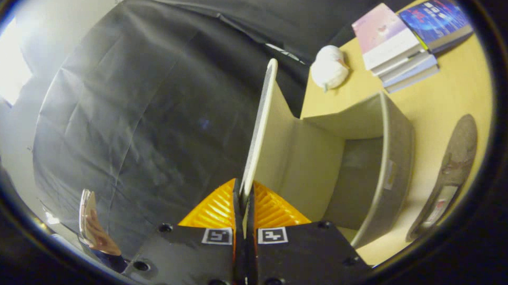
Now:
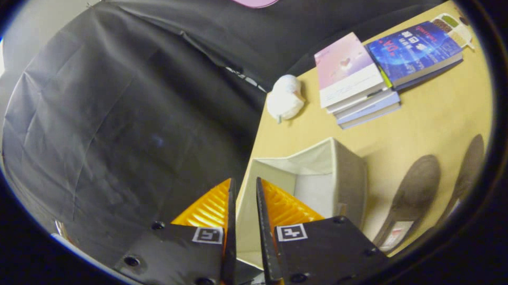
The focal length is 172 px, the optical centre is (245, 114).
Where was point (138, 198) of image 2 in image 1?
[186, 174]
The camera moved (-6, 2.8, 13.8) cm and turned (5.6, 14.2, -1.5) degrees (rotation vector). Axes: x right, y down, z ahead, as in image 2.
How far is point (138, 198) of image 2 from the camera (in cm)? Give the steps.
Match in image 1: (186, 174)
Lens distortion: too large to triangulate
Depth by eye ~ 43.0 cm
